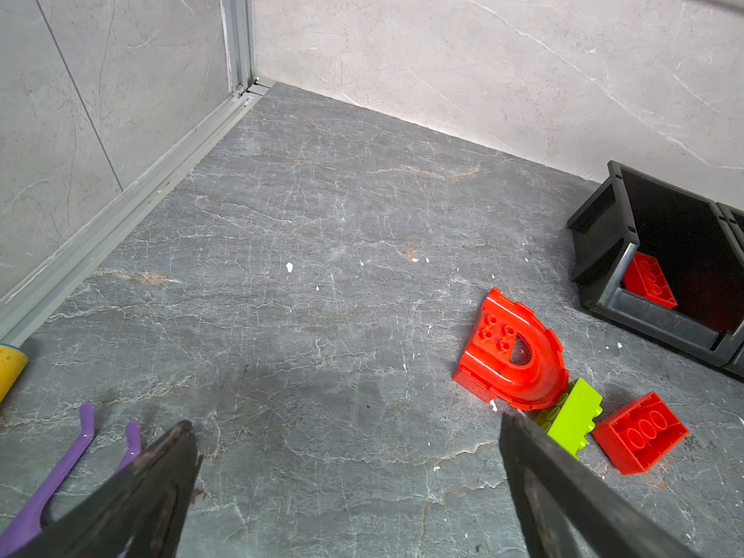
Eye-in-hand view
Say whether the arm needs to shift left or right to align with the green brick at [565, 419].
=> right
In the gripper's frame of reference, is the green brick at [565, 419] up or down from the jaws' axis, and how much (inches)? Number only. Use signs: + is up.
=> -4
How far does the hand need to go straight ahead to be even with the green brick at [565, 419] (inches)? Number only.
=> 3
